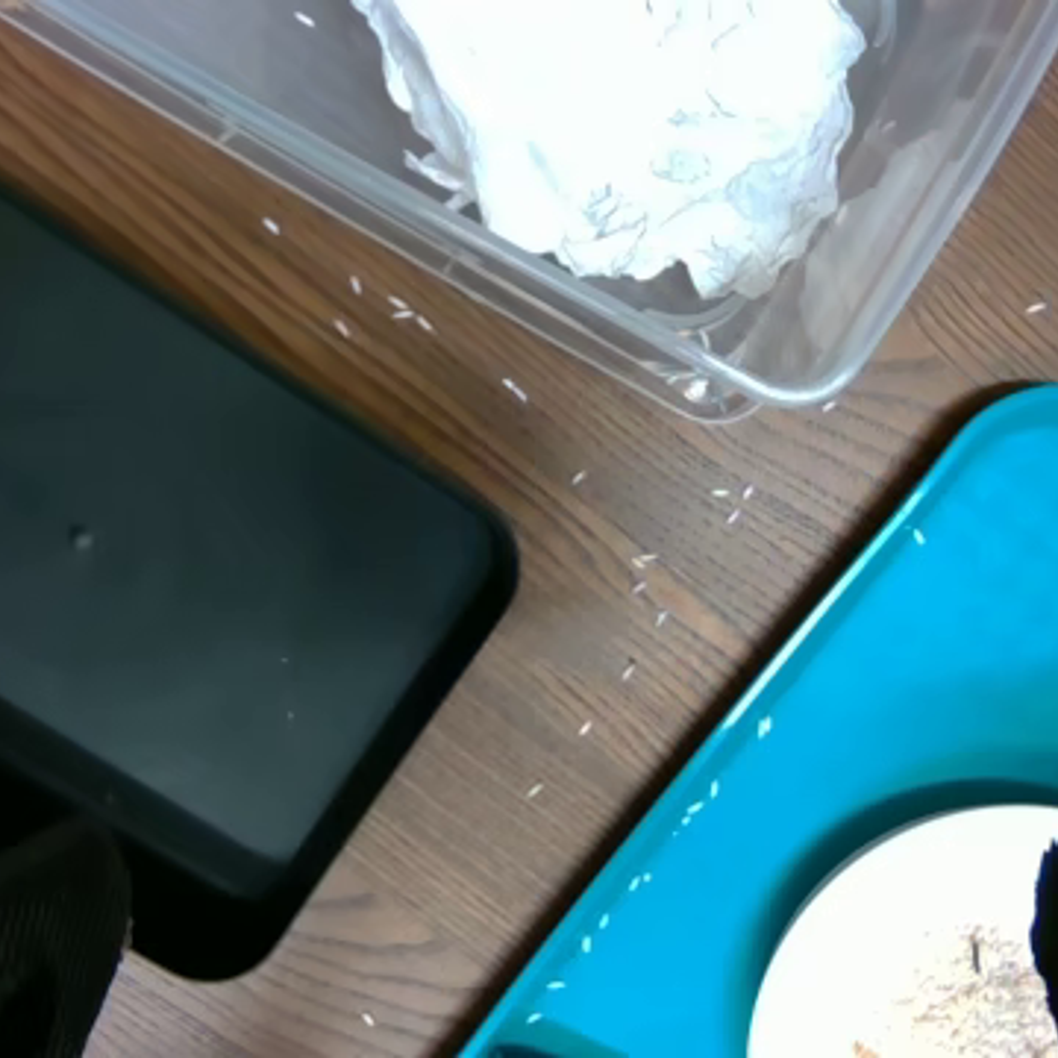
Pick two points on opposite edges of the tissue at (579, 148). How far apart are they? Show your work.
Actual size ≈ 13.4 cm
Edge pixels: (433, 148), (839, 148)
Apparent size = 839 - 433 = 406 px
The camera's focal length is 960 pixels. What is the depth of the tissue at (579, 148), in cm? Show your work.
Depth = focal length * actual size / apparent size = 960 * 13.4 / 406 = 31.7 cm
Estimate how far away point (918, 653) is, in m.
0.351
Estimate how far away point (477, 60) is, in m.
0.284
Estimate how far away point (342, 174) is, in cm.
31.9
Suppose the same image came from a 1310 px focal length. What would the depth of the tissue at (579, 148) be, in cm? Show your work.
Depth = focal length * actual size / apparent size = 1310 * 13.4 / 406 = 43.2 cm
